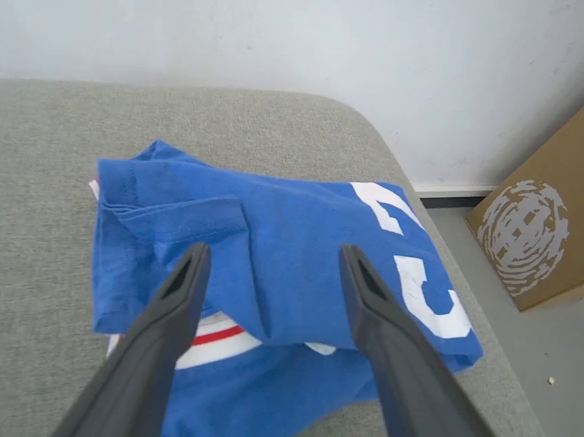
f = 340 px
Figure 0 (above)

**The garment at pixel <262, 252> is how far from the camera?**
Estimated at 18.2 centimeters.

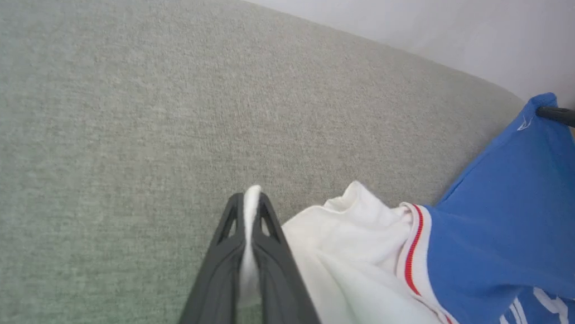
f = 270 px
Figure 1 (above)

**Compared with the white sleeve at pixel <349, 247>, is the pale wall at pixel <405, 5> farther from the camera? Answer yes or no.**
Yes.

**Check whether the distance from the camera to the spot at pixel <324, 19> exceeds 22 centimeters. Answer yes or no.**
Yes.

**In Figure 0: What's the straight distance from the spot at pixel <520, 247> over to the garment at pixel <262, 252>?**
About 69.2 centimeters.

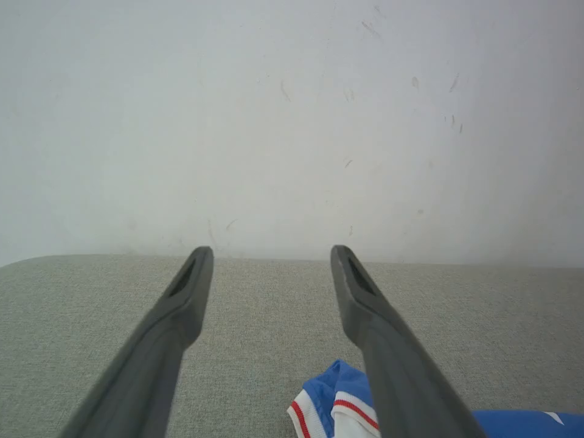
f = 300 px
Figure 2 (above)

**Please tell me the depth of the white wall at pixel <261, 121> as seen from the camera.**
It's roughly 48.8 centimeters from the lens.

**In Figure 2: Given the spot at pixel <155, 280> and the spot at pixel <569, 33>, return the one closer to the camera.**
Going with the spot at pixel <155, 280>.

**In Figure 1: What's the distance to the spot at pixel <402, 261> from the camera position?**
Roughly 15.6 centimeters from the viewpoint.

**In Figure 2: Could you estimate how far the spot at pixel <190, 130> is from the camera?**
Depth: 48.6 centimeters.

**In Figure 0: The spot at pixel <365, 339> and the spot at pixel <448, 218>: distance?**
approx 80.1 centimeters

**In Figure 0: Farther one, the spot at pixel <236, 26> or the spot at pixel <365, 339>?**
The farther one is the spot at pixel <236, 26>.

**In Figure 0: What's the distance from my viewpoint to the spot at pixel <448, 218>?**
80.4 centimeters or so.

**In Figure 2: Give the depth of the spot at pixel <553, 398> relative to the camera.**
25.5 centimeters, roughly.

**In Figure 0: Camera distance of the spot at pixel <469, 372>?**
Around 22.5 centimeters.

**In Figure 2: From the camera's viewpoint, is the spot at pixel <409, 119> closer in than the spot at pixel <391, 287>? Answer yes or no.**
No.

